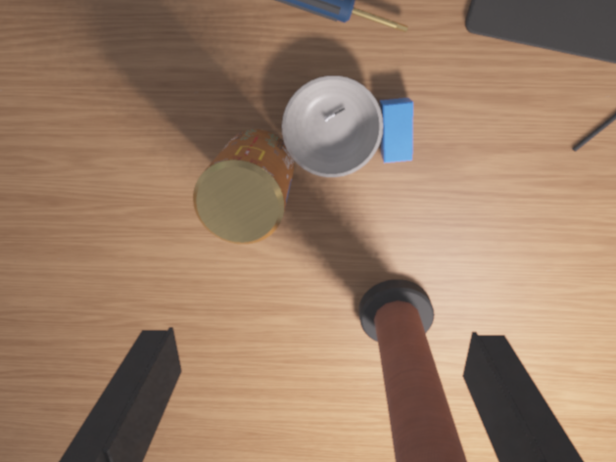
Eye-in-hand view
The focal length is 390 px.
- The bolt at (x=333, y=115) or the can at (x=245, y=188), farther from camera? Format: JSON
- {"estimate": "bolt"}
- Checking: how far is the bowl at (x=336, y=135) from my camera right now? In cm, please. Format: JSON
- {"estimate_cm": 38.7}
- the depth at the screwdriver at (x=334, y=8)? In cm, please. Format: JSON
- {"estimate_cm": 31.9}
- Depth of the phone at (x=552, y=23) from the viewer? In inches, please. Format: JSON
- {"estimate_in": 13.0}
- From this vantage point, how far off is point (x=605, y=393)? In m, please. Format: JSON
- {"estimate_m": 0.541}
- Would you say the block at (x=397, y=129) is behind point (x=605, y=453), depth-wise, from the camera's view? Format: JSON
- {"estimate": false}
